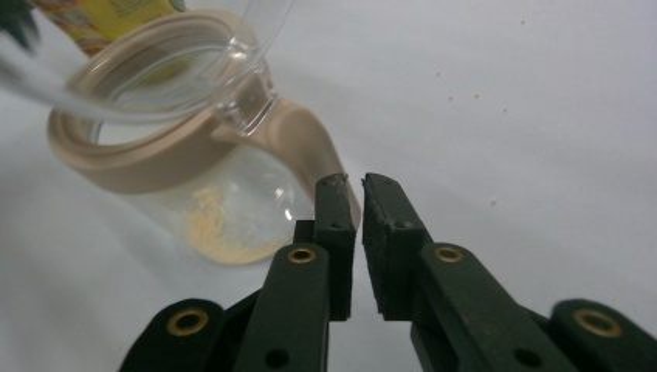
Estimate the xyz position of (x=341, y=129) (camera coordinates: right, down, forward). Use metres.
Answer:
(0.009, -0.034, 0.207)

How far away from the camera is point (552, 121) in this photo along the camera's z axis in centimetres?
17.5

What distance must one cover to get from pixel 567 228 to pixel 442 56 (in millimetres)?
130

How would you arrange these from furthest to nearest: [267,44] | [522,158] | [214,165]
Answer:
[267,44]
[522,158]
[214,165]

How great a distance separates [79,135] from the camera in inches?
4.44

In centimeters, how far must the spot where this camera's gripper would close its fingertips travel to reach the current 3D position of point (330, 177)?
2.1

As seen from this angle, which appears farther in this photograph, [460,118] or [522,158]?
[460,118]

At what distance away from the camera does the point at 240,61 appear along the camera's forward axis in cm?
11.6

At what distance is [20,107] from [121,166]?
12.78 inches

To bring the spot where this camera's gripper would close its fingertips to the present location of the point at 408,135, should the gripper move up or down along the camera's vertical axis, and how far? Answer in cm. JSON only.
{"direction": "up", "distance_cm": 3.5}

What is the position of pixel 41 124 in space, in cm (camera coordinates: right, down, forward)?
(-25.4, -5.4, 29.6)

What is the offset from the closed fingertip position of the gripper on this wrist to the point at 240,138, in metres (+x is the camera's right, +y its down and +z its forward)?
(-0.035, -0.020, -0.013)

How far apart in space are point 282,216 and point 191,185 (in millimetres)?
77

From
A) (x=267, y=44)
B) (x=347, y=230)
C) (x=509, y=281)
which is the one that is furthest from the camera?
(x=267, y=44)

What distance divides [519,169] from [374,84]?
0.103 meters

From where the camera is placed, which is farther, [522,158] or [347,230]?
[522,158]

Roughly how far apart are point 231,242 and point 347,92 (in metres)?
0.120

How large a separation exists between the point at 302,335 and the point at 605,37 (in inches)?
9.69

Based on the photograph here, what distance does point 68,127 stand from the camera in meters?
0.115

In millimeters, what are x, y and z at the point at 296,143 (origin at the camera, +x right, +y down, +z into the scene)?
(-9, -12, 99)

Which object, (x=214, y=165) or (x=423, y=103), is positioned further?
(x=423, y=103)

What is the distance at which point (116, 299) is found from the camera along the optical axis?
0.600ft

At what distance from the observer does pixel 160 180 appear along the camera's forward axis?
0.106 metres

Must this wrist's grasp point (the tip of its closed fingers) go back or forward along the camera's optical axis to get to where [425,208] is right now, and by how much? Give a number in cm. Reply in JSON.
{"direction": "forward", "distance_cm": 5.4}

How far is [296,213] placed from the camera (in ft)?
0.602

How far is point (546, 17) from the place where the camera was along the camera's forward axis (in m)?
0.215

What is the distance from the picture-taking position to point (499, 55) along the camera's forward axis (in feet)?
0.683
